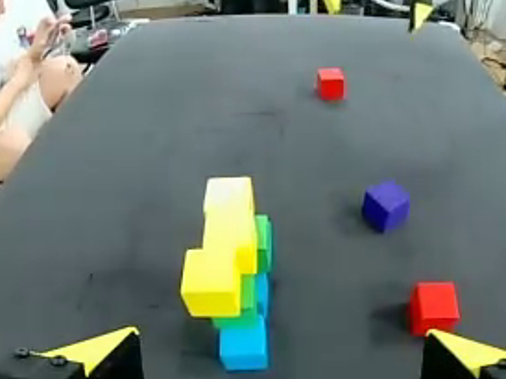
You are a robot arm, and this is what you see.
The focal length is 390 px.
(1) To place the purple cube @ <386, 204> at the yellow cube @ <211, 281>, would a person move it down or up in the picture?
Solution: Down.
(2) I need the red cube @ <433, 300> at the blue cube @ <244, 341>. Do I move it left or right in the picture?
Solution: Left.
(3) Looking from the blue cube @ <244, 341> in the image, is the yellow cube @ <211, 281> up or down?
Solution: Up.
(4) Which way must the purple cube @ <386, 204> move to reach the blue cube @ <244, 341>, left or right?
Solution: Left.
